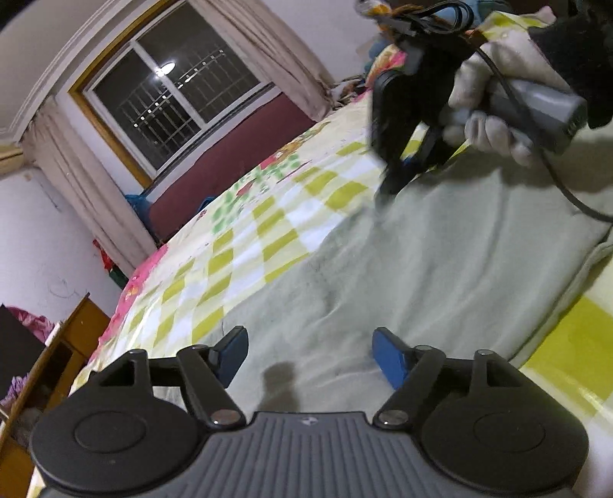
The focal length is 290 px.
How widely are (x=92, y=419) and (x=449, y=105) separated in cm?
28.3

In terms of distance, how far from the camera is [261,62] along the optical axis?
1.772 meters

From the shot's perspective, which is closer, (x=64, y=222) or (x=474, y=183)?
(x=474, y=183)

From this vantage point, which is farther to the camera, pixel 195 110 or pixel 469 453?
pixel 195 110

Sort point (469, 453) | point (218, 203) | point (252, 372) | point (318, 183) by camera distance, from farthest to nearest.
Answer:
point (218, 203)
point (318, 183)
point (252, 372)
point (469, 453)

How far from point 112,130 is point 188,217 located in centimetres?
121.1

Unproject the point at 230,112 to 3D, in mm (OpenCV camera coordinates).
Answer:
(-617, -1231, 2053)

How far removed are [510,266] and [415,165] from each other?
146mm

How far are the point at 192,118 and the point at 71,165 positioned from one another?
1.184 metres

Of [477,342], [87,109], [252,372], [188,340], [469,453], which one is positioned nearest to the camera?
[469,453]

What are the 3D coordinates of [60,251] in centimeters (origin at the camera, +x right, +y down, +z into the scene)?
(-197.4, -9.5, 165.8)

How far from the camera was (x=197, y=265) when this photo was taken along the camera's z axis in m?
0.567

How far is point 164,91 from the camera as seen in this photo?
1973 mm

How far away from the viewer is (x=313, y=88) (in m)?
1.886

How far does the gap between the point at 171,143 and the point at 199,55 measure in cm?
85.8

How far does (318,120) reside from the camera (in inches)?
77.32

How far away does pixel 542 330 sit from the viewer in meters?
0.099

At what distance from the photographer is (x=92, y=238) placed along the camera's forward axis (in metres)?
2.076

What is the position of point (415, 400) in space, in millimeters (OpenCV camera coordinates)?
(28, 35, 64)

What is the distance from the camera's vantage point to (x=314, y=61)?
6.210ft

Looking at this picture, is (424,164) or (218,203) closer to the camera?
(424,164)

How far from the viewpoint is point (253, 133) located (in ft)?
6.562

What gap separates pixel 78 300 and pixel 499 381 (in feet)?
7.876
